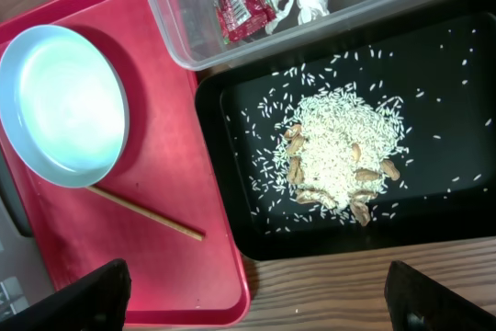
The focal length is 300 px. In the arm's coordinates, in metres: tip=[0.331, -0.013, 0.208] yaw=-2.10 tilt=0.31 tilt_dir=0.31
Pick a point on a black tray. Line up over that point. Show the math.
Black tray: pixel (495, 205)
Where the gripper would land: (307, 154)
Gap right in the image ≈ 0.171 m
Gap up in the image ≈ -0.039 m
Image right, in the arm's axes = (cos(yaw), sin(yaw)) = (cos(-2.10), sin(-2.10)) = (-0.505, -0.863)
Image up, in the arm's axes = (-sin(yaw), cos(yaw)) = (0.863, -0.505)
Move = gap right · image right + gap up · image up = 0.171 · (-0.505, -0.863) + (-0.039) · (0.863, -0.505) = (-0.120, -0.128) m
Target = tip + move = (0.331, -0.013) + (-0.120, -0.128) = (0.211, -0.141) m
Distance to move = √((-0.120)² + (-0.128)²) = 0.175 m
Lined up already (within 0.02 m)? 0.175 ≥ 0.02, so no
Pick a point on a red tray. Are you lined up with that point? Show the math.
Red tray: pixel (189, 286)
Where the gripper would land: (307, 154)
Gap right in the image ≈ -0.142 m
Gap up in the image ≈ -0.181 m
Image right, in the arm's axes = (cos(yaw), sin(yaw)) = (cos(-2.10), sin(-2.10)) = (-0.505, -0.863)
Image up, in the arm's axes = (-sin(yaw), cos(yaw)) = (0.863, -0.505)
Move = gap right · image right + gap up · image up = -0.142 · (-0.505, -0.863) + (-0.181) · (0.863, -0.505) = (-0.084, 0.214) m
Target = tip + move = (0.331, -0.013) + (-0.084, 0.214) = (0.247, 0.201) m
Distance to move = √((-0.084)² + 0.214²) = 0.230 m
Lined up (within 0.02 m)? 0.230 ≥ 0.02, so no
